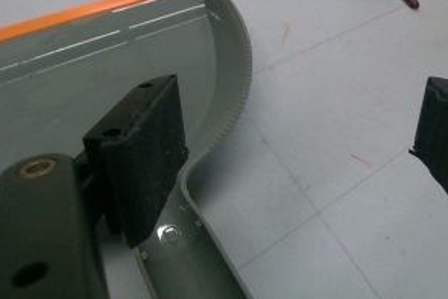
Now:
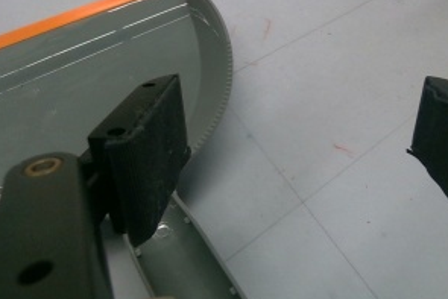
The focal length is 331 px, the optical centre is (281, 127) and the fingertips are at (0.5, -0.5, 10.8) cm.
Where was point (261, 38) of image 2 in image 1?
[279, 43]
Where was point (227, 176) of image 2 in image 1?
[239, 182]
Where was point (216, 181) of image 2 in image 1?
[228, 186]
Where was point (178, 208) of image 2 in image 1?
[190, 210]
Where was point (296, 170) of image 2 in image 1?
[312, 179]
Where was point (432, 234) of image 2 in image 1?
out of view
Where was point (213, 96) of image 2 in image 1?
[228, 98]
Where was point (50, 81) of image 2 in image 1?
[53, 76]
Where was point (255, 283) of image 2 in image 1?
[266, 298]
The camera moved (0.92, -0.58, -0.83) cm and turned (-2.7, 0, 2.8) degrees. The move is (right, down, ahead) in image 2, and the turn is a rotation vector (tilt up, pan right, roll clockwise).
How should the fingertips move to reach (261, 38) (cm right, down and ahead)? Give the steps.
Same point in image 1: (279, 43)
Lens distortion: small
With the camera's turn undone = (279, 43) rotated by (2.7, 0, -2.8) degrees = (274, 26)
Parallax in x = 274 - 261 = 13 px
Pixels from centre = 274 - 281 = -7 px
Depth = (focal length * move right - pixels from centre * move ahead) / parallax = (331 * 0.92 - (-7) * (-0.83)) / 13 = (304.52 - 5.81) / 13 = 298.71 / 13 = 23.0 cm
Right of the camera = (x - centre x) * depth / focal length = (261 - 281) * 23.0 / 331 = -1.4 cm
Down from the camera = (y - centre y) * depth / focal length = (38 - 127) * 23.0 / 331 = -6.2 cm
Offset = (right, down, depth) - fingertips = (-1.4, -6.2, 23.0) - (0.5, -0.5, 10.8) = (-1.9, -5.7, 12.2) cm
Would the fingertips close on that exact spot? no
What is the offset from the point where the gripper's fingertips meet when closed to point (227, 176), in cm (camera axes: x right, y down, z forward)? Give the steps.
Same point in image 1: (239, 182)
Lens distortion: small
With the camera's turn undone = (239, 182) rotated by (2.7, 0, -2.8) degrees = (242, 168)
Parallax in x = 242 - 227 = 15 px
Pixels from centre = 242 - 281 = -39 px
Depth = (focal length * move right - pixels from centre * move ahead) / parallax = (331 * 0.92 - (-39) * (-0.83)) / 15 = (304.52 - 32.37) / 15 = 272.15 / 15 = 18.1 cm
Right of the camera = (x - centre x) * depth / focal length = (227 - 281) * 18.1 / 331 = -3.0 cm
Down from the camera = (y - centre y) * depth / focal length = (176 - 127) * 18.1 / 331 = 2.7 cm
Offset = (right, down, depth) - fingertips = (-3.0, 2.7, 18.1) - (0.5, -0.5, 10.8) = (-3.5, 3.2, 7.3) cm
Would the fingertips close on that exact spot? no
